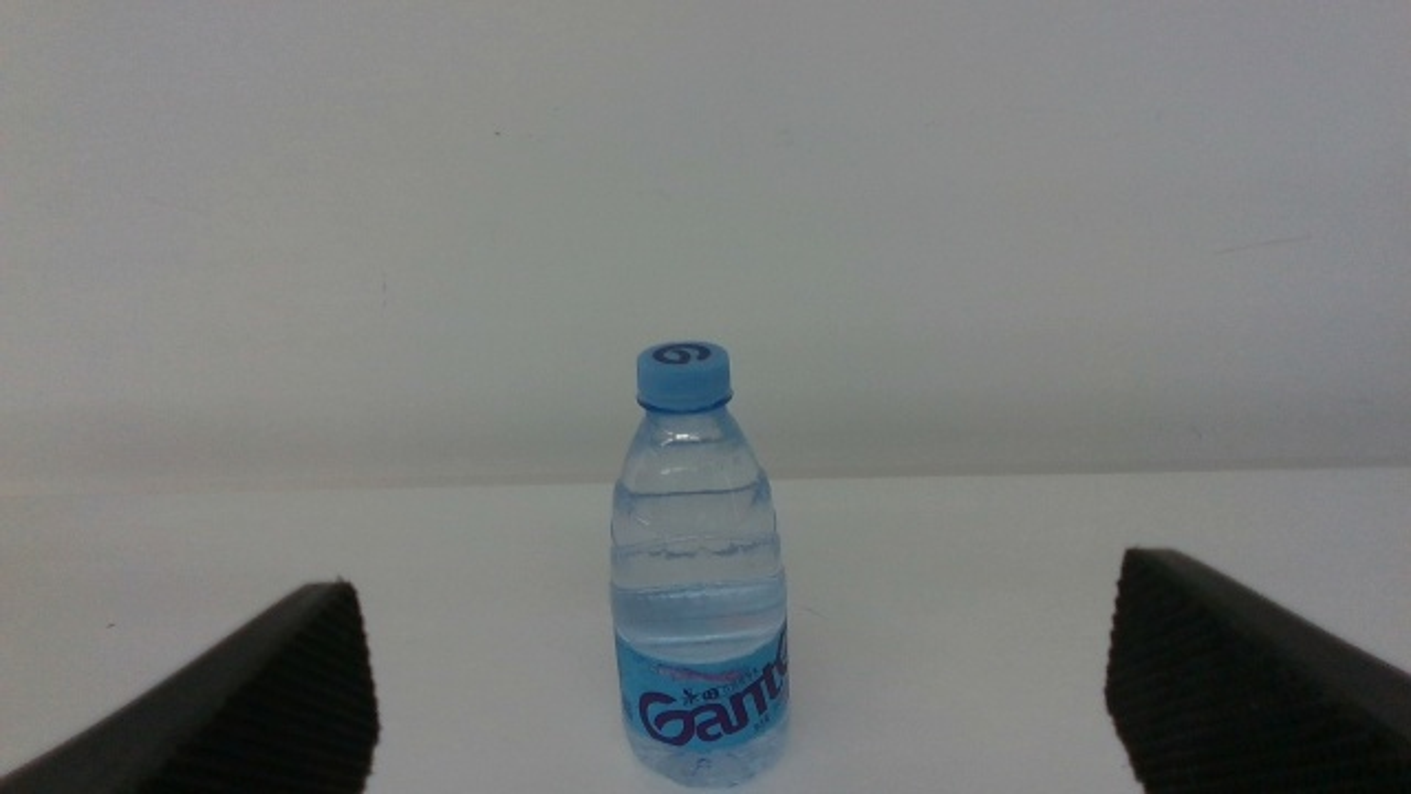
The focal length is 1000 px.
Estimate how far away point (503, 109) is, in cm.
57.6
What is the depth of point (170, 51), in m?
0.562
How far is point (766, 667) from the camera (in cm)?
35.4
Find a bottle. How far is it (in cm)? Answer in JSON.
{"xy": [697, 565], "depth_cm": 33.4}
